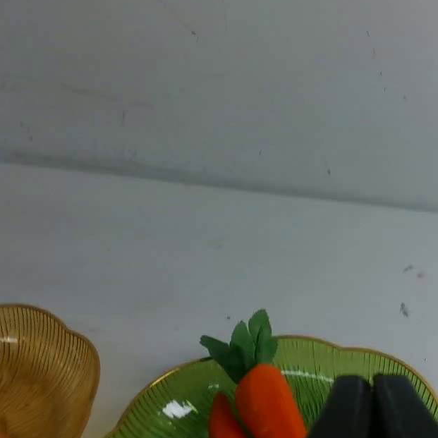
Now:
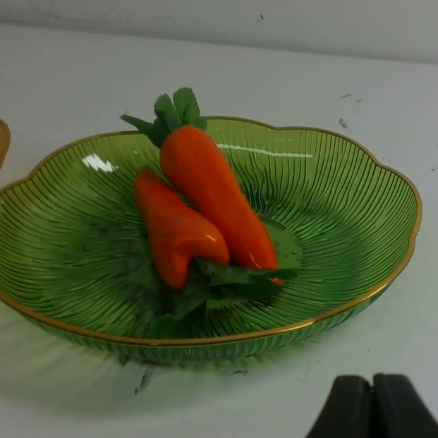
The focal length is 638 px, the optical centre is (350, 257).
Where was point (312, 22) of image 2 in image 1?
[377, 177]
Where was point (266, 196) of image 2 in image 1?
hidden
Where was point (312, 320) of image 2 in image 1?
out of view
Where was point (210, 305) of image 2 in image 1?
out of view
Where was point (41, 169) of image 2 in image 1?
[128, 415]
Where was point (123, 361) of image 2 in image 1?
out of view
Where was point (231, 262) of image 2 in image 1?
out of view
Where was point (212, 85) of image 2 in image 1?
[281, 253]
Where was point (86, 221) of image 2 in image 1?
out of view
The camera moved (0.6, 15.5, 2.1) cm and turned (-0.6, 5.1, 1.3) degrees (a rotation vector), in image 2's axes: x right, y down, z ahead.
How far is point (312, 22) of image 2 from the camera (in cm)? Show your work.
Same point in image 1: (377, 177)
Lens distortion: small
Corrected for the turn = (377, 177) rotated by (0.6, -5.1, -1.3) degrees = (318, 170)
Parallax in y = 170 - 22 = 148 px
Pixels from centre = 170 - 257 = -87 px
Depth = (focal length * move down - pixels from centre * move ahead) / parallax = (638 * 15.5 - (-87) * 2.1) / 148 = (9889 - (-182.7)) / 148 = 10071.7 / 148 = 68.1 cm
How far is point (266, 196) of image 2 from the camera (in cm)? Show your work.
Same point in image 1: hidden, so can't triangulate
Depth by eye: about 44.5 cm
